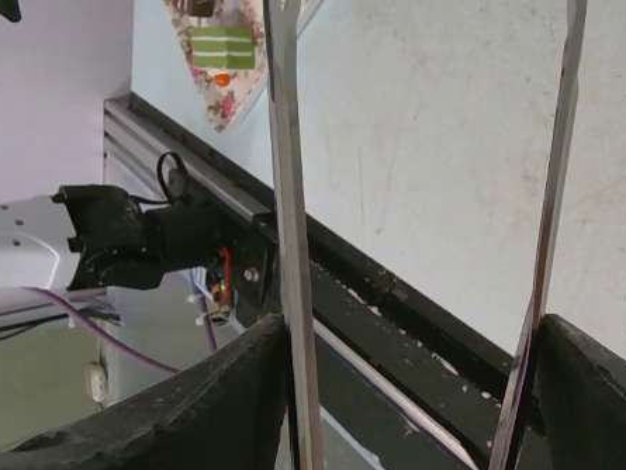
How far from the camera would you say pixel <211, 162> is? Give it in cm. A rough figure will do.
64 cm
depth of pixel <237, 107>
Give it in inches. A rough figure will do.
22 in
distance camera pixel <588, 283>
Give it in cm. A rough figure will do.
31 cm
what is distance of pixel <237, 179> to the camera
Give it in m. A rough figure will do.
0.61 m
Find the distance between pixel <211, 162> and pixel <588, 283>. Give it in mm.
427 mm
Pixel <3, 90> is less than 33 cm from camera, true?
nope
